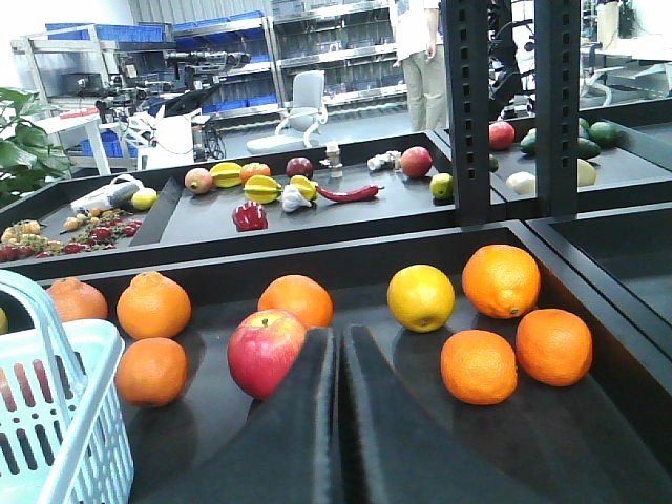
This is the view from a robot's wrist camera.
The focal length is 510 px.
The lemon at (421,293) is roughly 8 centimeters across.
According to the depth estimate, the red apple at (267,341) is 55 centimeters from the camera.
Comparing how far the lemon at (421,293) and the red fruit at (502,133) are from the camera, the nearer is the lemon.
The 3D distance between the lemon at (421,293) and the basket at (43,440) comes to 43 centimeters.
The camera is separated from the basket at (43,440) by 49 centimeters.
